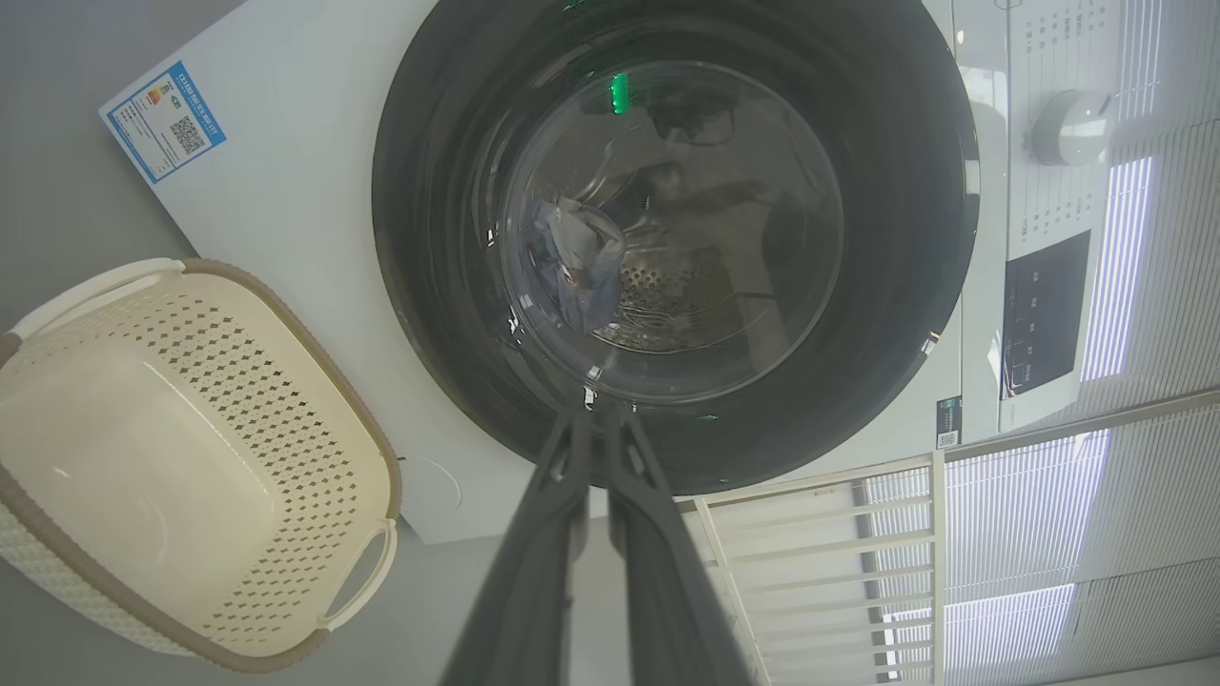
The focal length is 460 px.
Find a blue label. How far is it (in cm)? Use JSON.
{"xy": [167, 120], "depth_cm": 36.8}
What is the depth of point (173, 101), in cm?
36.0
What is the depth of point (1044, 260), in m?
0.374
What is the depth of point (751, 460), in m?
0.436
